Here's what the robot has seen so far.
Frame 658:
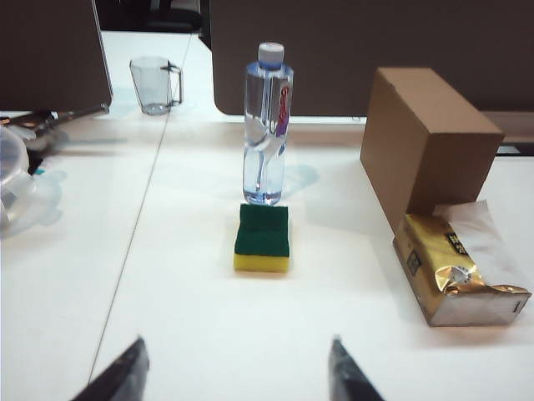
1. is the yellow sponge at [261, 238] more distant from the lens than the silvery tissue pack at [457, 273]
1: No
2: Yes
2
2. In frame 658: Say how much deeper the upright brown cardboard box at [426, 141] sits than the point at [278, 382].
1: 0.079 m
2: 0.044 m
1
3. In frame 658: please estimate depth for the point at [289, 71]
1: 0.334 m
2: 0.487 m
2
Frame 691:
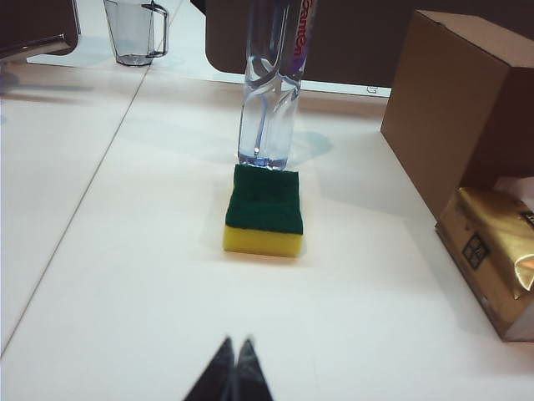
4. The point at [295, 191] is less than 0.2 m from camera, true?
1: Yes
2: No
2
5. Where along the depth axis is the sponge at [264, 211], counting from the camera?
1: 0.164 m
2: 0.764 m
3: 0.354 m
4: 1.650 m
3
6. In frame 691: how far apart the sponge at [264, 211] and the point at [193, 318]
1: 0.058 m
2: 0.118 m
2
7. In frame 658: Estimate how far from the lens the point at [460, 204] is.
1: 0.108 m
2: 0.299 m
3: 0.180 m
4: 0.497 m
4
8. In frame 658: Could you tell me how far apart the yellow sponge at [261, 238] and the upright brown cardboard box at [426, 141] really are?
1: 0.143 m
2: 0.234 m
2
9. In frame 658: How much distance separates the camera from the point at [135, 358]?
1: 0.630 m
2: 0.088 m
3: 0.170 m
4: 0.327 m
2
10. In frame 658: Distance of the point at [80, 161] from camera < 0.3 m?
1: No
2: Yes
1
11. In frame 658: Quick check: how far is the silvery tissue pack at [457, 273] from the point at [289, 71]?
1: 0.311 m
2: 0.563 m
1
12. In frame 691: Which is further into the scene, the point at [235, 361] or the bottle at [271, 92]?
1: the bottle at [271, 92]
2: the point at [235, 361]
1
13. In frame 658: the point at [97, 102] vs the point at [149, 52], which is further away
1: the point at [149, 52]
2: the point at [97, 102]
1
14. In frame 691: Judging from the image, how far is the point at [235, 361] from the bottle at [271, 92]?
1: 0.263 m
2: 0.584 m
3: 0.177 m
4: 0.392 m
1
